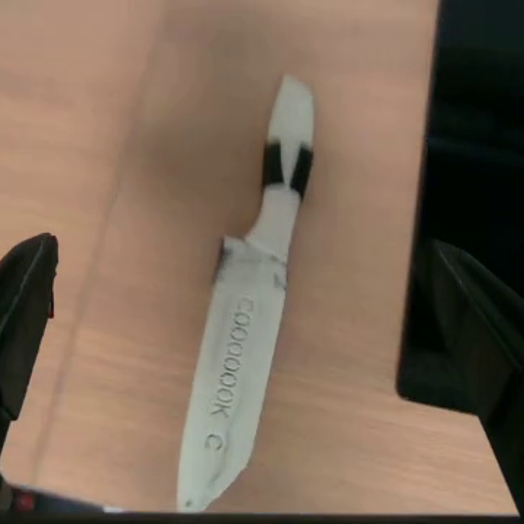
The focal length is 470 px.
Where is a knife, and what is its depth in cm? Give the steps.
Location: (246, 306)
Opposite edges: (214, 289), (282, 303)
Apparent size = sqrt((282 - 214)**2 + (303 - 289)**2) = 69 px
Real size ~ 4.2 cm
Depth = focal length * real size / apparent size = 470 * 4.2 / 69 = 28.6 cm
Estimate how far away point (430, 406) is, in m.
0.276
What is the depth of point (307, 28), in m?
0.359
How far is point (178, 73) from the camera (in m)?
0.348
